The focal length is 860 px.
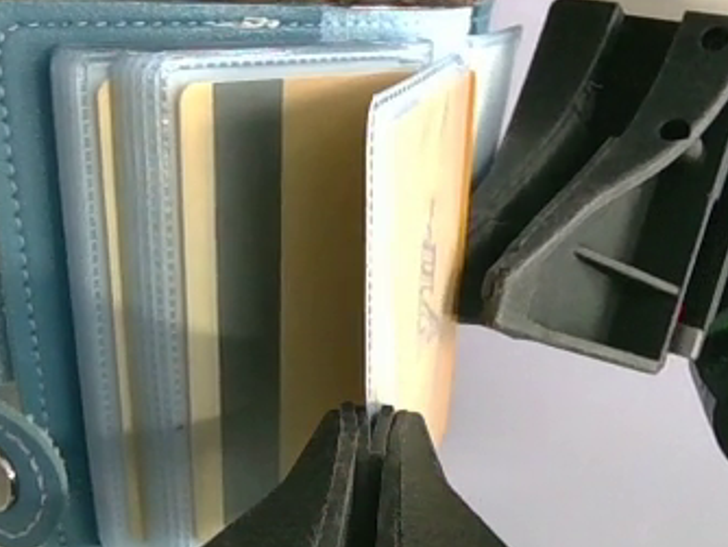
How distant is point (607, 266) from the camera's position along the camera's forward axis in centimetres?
21.4

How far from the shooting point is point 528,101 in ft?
0.781

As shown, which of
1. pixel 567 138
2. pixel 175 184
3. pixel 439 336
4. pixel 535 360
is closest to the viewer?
pixel 175 184

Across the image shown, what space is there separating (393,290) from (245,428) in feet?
0.114

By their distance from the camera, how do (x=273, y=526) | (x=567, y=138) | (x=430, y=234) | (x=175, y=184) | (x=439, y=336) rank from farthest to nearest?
(x=567, y=138) > (x=439, y=336) > (x=430, y=234) > (x=175, y=184) > (x=273, y=526)

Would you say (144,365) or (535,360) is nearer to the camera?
(144,365)

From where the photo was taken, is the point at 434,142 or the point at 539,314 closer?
the point at 434,142

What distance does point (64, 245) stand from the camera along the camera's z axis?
0.134m

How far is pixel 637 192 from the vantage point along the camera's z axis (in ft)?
0.741

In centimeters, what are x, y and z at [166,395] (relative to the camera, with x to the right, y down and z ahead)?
(-3.2, 2.0, 13.8)

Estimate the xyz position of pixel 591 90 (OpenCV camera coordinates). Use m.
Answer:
(0.064, -0.051, 0.239)

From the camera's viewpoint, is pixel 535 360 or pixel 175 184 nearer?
pixel 175 184

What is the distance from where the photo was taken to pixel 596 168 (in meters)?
0.208

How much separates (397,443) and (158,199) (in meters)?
0.050

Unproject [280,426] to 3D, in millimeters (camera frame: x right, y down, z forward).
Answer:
(-14, 26, 145)

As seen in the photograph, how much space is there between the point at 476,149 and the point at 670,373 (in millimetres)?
540

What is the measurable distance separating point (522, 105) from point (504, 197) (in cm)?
4.3

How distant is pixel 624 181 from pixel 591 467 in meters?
0.545

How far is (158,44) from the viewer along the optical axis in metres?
0.142

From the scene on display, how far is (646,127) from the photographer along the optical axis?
21.7 centimetres

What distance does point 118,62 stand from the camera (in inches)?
4.81

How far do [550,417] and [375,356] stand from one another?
1.993ft

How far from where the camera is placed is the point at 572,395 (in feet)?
2.301
